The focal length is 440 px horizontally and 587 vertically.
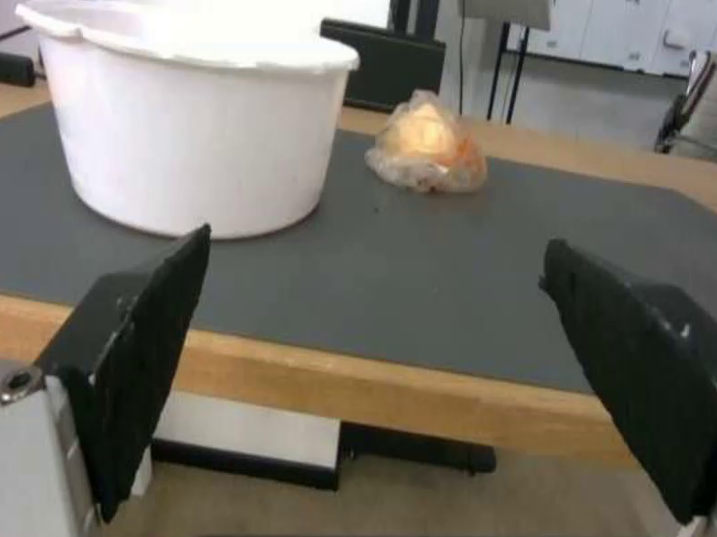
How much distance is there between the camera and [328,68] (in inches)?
10.66

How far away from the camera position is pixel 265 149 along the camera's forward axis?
0.27 meters

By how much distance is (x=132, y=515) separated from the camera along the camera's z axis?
1.00 meters

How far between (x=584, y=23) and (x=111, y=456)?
3175 millimetres

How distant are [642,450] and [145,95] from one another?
247 millimetres

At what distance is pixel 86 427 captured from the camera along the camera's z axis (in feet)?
0.25

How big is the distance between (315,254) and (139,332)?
0.21 m

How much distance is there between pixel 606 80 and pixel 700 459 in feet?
11.24

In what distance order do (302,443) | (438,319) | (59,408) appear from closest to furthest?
(59,408), (438,319), (302,443)

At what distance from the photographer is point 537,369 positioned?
9.61 inches

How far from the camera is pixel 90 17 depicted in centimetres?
33.6

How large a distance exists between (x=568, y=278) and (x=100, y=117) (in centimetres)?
25.1

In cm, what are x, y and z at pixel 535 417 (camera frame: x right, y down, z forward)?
(9.0, 5.7, 22.7)

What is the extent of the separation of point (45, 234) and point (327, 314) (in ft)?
0.59

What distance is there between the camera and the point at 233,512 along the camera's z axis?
1061 mm

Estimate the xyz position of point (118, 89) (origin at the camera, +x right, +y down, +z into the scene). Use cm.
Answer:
(-13.3, -7.4, 23.5)

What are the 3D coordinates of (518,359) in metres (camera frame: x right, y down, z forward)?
(0.088, 0.038, 0.247)

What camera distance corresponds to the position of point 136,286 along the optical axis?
9.3 cm

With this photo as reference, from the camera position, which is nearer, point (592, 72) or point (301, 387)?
point (301, 387)

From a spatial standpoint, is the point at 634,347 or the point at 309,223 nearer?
the point at 634,347

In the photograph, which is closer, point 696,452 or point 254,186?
point 696,452

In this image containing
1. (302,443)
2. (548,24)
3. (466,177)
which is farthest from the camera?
(548,24)

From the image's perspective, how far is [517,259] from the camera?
0.35 meters
